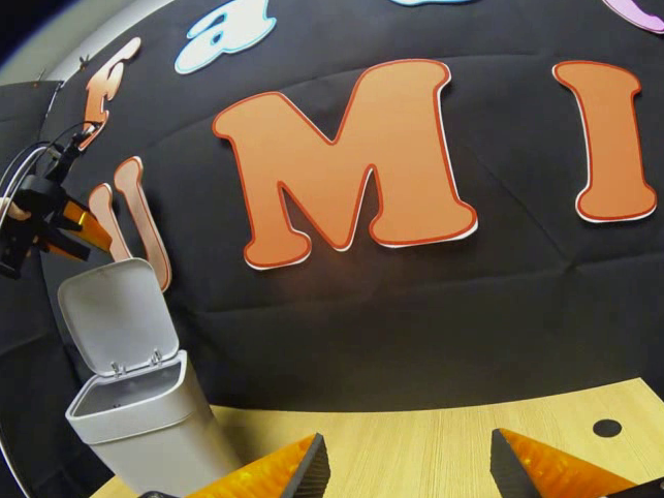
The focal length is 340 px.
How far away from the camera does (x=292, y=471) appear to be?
0.105m

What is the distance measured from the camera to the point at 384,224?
1.842 feet

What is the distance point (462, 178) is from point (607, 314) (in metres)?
0.426

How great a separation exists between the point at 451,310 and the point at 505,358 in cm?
16.9

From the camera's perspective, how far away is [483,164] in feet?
1.623

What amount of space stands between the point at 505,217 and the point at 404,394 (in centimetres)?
46.5

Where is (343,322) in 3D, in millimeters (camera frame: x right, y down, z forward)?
(20, 163, 631)

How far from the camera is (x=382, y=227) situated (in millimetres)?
564

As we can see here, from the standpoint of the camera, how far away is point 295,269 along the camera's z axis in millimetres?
634

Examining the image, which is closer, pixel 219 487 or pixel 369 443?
pixel 219 487

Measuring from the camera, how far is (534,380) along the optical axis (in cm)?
54.7

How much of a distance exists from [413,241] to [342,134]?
24.5cm

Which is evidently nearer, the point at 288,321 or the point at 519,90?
the point at 519,90

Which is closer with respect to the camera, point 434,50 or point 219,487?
point 219,487

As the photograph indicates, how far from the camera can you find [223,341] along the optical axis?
2.413ft

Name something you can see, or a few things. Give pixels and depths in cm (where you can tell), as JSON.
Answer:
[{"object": "wooden table", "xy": [436, 432], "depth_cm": 53.1}, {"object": "bin", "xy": [153, 426]}]

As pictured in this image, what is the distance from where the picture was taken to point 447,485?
379 millimetres

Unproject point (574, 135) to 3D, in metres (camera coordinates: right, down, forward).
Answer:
(0.398, -0.246, 0.430)
